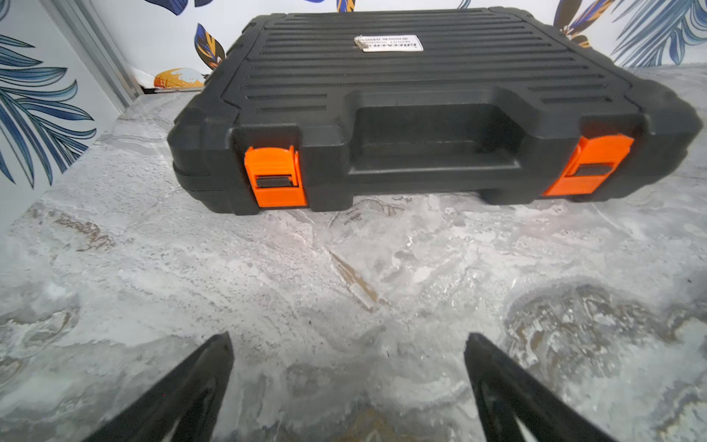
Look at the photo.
i need the depth for the shut black case at pixel (421, 114) 7.4 in
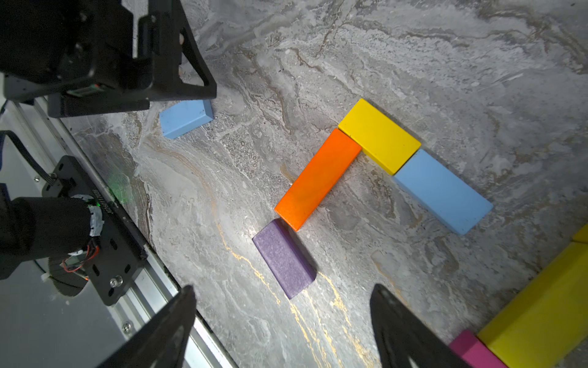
i need the depth for the point at (115, 54) 5.0 in
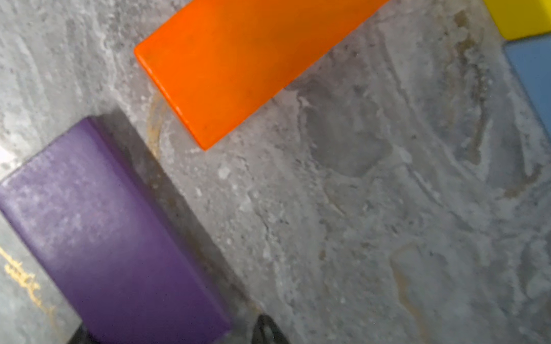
i need the depth for the point at (323, 312) 4.5 in
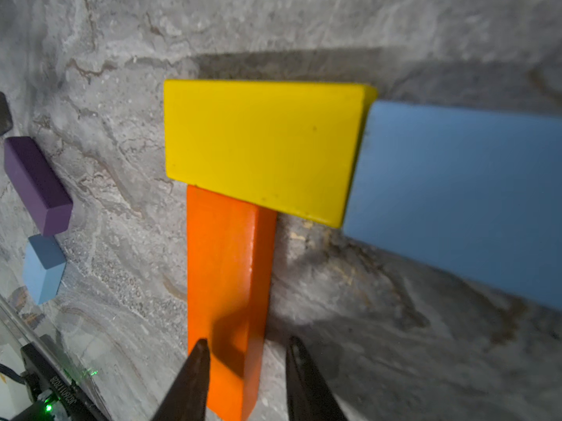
i need the depth for the long orange block at pixel (228, 267) 3.4 in
